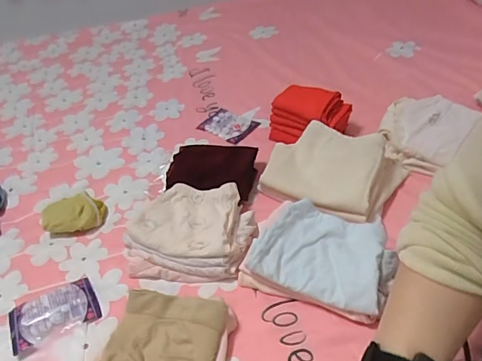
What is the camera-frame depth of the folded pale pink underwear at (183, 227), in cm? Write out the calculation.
Edges: (124, 235), (256, 234)
Real size parallel to the image plane ≈ 20.0 cm
Apparent size = √((256 - 124)² + (235 - 234)²) = 132 px
Focal length ≈ 410 px
Depth = focal length · real size / apparent size = 410 · 20.0 / 132 = 62.1 cm
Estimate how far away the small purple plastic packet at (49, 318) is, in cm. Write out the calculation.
Edges: (10, 334), (96, 295)
Real size parallel to the image plane ≈ 12.8 cm
Apparent size = √((96 - 10)² + (334 - 295)²) = 94 px
Depth = focal length · real size / apparent size = 410 · 12.8 / 94 = 55.8 cm
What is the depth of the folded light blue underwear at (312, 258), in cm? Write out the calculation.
Edges: (259, 228), (395, 273)
Real size parallel to the image plane ≈ 19.1 cm
Apparent size = √((395 - 259)² + (273 - 228)²) = 143 px
Depth = focal length · real size / apparent size = 410 · 19.1 / 143 = 54.8 cm
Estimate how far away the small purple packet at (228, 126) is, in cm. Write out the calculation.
Edges: (196, 129), (260, 123)
Real size parallel to the image plane ≈ 13.3 cm
Apparent size = √((260 - 196)² + (129 - 123)²) = 64 px
Depth = focal length · real size / apparent size = 410 · 13.3 / 64 = 85.2 cm
